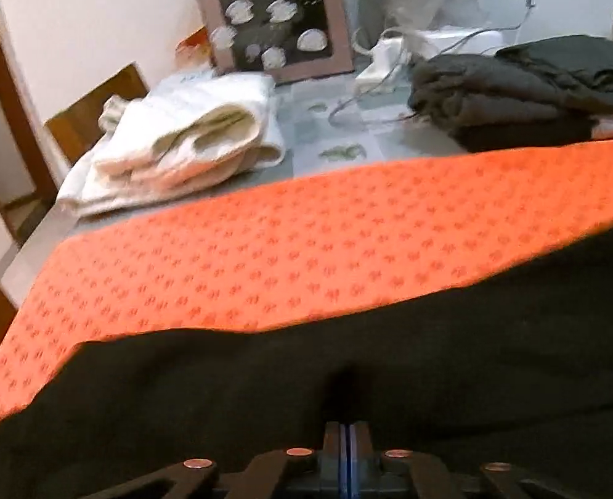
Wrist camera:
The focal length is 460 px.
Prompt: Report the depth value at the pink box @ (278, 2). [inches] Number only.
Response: 31.9

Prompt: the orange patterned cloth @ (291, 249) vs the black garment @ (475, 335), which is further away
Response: orange patterned cloth

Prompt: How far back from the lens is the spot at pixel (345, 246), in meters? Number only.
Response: 0.376

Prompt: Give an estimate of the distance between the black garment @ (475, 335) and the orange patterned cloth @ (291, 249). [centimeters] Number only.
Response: 18.8

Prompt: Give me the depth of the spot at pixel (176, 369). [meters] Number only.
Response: 0.262

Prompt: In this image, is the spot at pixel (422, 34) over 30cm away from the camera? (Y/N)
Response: Y.

